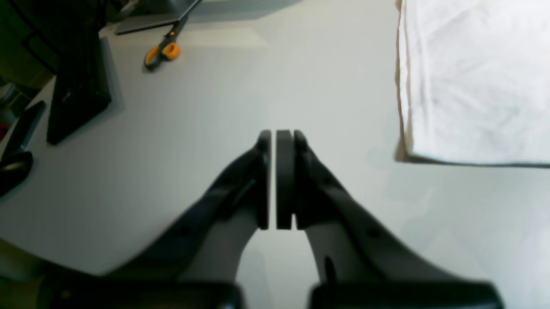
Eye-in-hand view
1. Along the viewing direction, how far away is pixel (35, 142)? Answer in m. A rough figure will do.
Somewhere near 0.37 metres.
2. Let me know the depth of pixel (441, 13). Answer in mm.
It's 285 millimetres away.
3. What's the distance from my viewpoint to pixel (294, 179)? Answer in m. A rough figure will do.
The depth is 0.10 metres.
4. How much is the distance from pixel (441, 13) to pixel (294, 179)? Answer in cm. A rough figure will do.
Roughly 33 centimetres in a straight line.
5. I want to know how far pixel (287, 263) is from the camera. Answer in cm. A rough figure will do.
Looks like 19 centimetres.
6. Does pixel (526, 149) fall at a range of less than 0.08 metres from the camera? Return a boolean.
False
